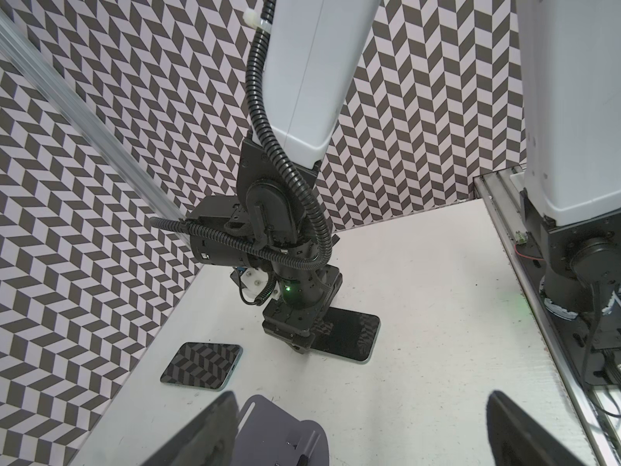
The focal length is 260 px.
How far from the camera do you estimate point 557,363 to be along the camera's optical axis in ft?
0.753

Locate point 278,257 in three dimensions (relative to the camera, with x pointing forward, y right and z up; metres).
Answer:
(0.265, -0.029, -0.025)

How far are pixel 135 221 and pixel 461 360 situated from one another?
697mm

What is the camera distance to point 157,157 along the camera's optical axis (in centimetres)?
65.3

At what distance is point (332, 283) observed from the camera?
350 millimetres

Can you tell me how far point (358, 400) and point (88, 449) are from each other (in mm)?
465

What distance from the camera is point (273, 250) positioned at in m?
0.265

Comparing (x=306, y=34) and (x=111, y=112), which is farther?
(x=111, y=112)

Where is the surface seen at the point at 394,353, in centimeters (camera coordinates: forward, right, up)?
(32.7, 11.3, -15.2)

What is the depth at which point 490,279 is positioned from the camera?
335 mm

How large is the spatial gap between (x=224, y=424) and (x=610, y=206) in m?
0.288

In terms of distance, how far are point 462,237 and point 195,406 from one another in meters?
0.505

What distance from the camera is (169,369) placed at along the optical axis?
498mm

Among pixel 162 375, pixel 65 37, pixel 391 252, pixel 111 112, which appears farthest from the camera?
pixel 111 112

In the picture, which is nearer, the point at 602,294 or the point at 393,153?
the point at 602,294

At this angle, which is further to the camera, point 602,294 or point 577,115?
point 602,294

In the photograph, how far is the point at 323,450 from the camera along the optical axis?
286mm

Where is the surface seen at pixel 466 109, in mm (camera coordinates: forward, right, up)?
(458, 291, 215)

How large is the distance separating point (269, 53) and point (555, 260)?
0.285m

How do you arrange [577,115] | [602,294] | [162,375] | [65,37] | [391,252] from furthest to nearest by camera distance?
1. [65,37]
2. [162,375]
3. [391,252]
4. [602,294]
5. [577,115]

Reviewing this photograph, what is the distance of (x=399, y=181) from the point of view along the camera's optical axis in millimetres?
568

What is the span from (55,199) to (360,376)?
60.5 centimetres

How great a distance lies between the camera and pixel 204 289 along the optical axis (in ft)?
2.175
